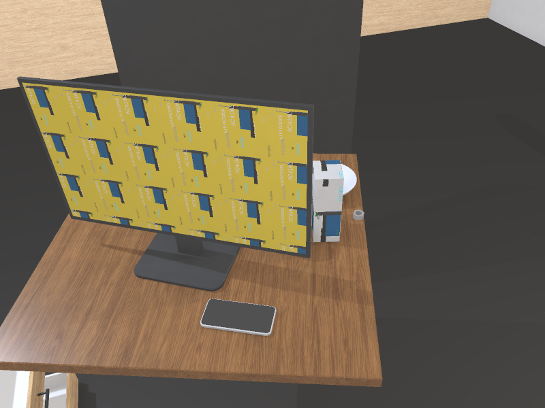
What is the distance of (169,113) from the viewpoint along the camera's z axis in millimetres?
913

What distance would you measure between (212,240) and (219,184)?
0.546ft

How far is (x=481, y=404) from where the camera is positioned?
1819 millimetres

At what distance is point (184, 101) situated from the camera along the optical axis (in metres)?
0.886

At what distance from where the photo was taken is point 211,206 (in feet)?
3.392

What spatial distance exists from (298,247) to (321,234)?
0.508 feet

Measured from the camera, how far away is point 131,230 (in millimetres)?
1257

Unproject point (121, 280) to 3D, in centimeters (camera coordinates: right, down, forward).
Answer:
(-34.6, 17.6, 112.3)

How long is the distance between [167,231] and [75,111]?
326mm

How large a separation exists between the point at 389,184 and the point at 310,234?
198.1 cm

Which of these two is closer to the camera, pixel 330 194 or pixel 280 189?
pixel 280 189

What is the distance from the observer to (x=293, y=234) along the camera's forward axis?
3.353 feet

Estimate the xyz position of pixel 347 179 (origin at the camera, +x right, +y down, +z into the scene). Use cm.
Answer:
(20.9, -7.0, 136.8)

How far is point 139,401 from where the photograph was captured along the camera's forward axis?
1875mm

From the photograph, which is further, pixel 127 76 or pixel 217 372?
pixel 127 76

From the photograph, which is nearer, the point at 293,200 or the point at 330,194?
the point at 293,200

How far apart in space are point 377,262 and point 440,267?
301 millimetres

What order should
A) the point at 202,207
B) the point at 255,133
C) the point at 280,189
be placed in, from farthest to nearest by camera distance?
the point at 202,207
the point at 280,189
the point at 255,133

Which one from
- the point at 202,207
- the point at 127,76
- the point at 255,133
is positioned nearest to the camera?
the point at 255,133

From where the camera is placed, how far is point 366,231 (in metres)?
2.576

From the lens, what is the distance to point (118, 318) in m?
1.038

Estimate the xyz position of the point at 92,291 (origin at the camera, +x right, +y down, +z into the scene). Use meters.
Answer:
(-0.405, 0.197, 1.100)

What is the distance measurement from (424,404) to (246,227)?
1.222 metres
